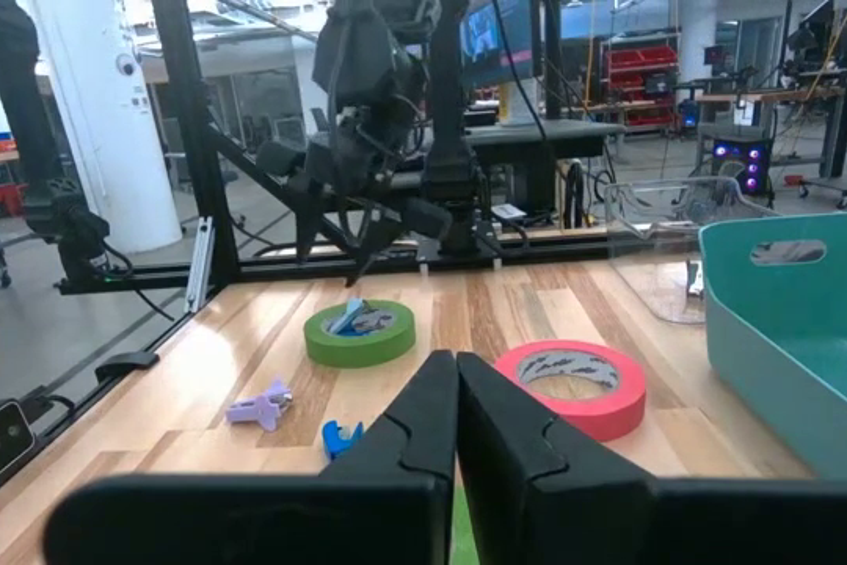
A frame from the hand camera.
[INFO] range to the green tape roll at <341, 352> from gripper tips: 40.7 cm.
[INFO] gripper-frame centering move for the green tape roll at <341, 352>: Left: 7.8 cm; down: 18.5 cm.
